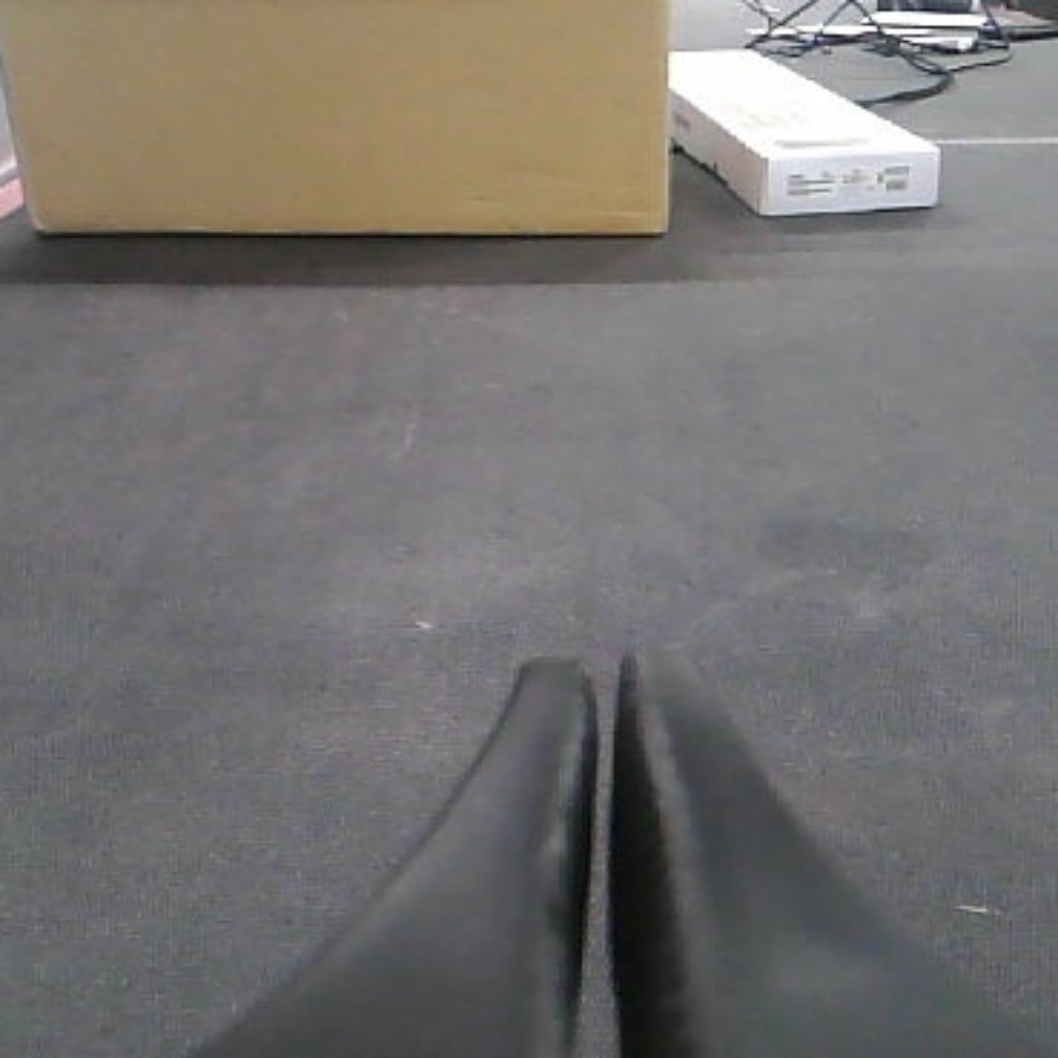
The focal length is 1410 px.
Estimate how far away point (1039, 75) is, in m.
1.709
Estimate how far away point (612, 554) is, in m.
0.546
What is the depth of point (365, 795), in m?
0.407
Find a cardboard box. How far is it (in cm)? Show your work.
Position in the image: (253, 50)
Opposite edges: (0, 47), (665, 52)
Size in pixels = sqrt((665 - 0)**2 + (52 - 47)**2) = 665 px
Actual size ~ 44.0 cm
Distance from the camera = focal length * actual size / size in pixels = 1410 * 44.0 / 665 = 93.3 cm
